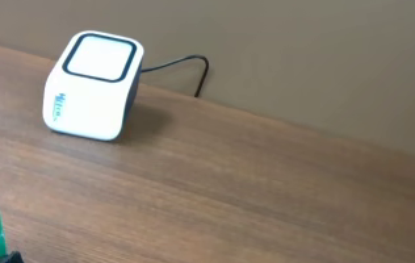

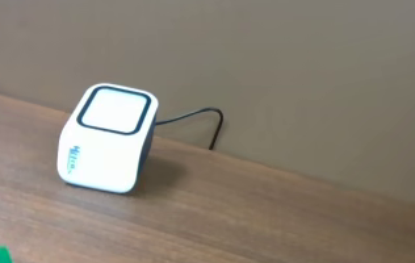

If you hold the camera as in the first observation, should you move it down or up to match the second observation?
Up
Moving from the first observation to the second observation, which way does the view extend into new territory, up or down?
Up
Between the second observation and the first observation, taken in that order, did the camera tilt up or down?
Down
